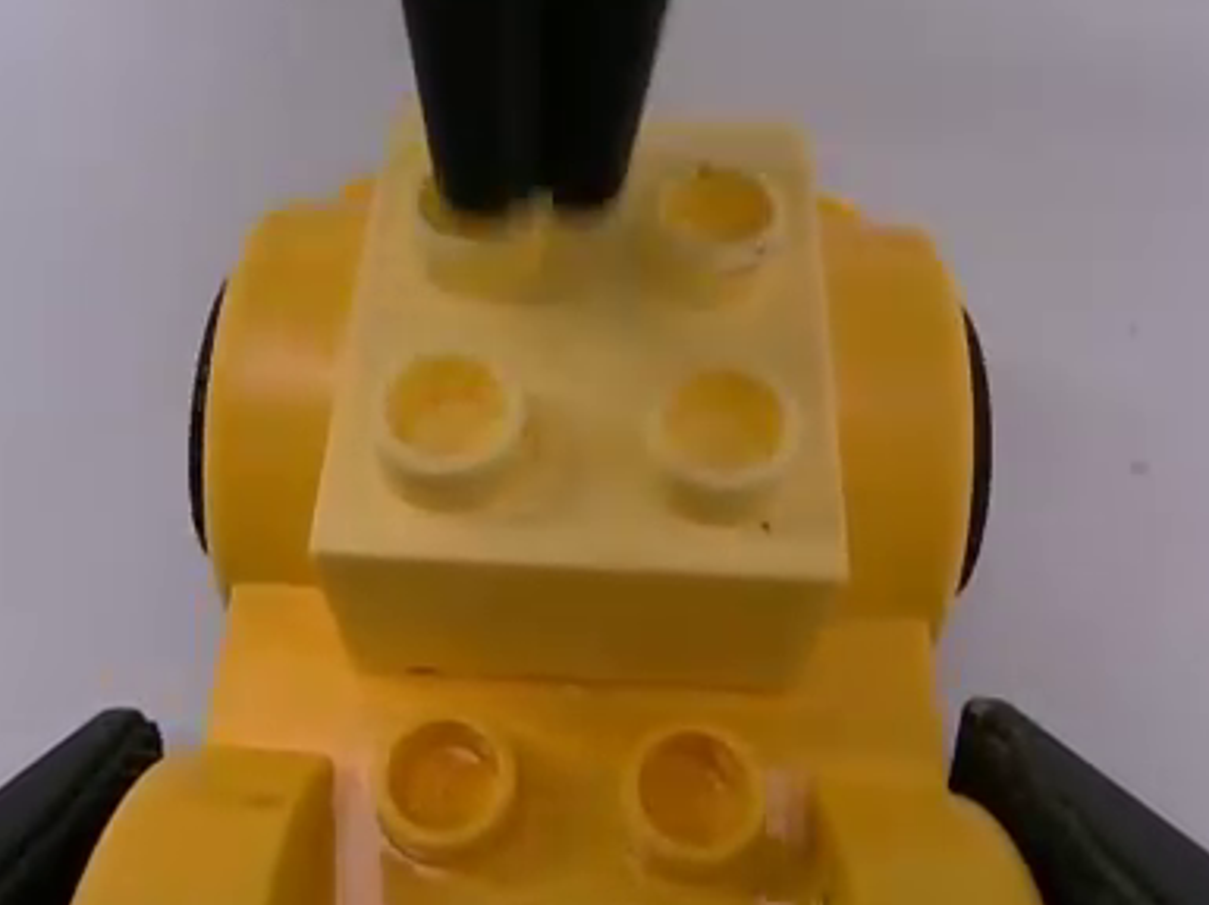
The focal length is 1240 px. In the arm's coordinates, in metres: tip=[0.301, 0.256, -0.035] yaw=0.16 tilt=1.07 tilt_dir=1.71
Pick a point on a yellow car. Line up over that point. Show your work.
Yellow car: pixel (271, 658)
Going straight down, the gripper lands at: (552, 777)
Offset right in the image ≈ -0.021 m
Offset up in the image ≈ 0.004 m
Image right, in the arm's axes = (cos(yaw), sin(yaw)) = (cos(0.16), sin(0.16)) = (0.987, 0.159)
Image up, in the arm's axes = (-sin(yaw), cos(yaw)) = (-0.159, 0.987)
Move = offset right × image right + offset up × image up = -0.021 × (0.987, 0.159) + 0.004 × (-0.159, 0.987) = (-0.021, 0.001) m
Target = tip + move = (0.301, 0.256) + (-0.021, 0.001) = (0.280, 0.257) m
Length of the move = √((-0.021)² + 0.001²) = 0.021 m
Already lined up (within 0.02 m)? 0.021 ≥ 0.02, so no
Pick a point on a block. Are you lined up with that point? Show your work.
Block: pixel (585, 422)
Going straight down, the gripper lands at: (552, 777)
Offset right in the image ≈ 0.001 m
Offset up in the image ≈ 0.013 m
Image right, in the arm's axes = (cos(yaw), sin(yaw)) = (cos(0.16), sin(0.16)) = (0.987, 0.159)
Image up, in the arm's axes = (-sin(yaw), cos(yaw)) = (-0.159, 0.987)
Move = offset right × image right + offset up × image up = 0.001 × (0.987, 0.159) + 0.013 × (-0.159, 0.987) = (-0.001, 0.013) m
Target = tip + move = (0.301, 0.256) + (-0.001, 0.013) = (0.300, 0.269) m
Length of the move = √((-0.001)² + 0.013²) = 0.013 m
Lined up (within 0.02 m)? 0.013 < 0.02, so yes
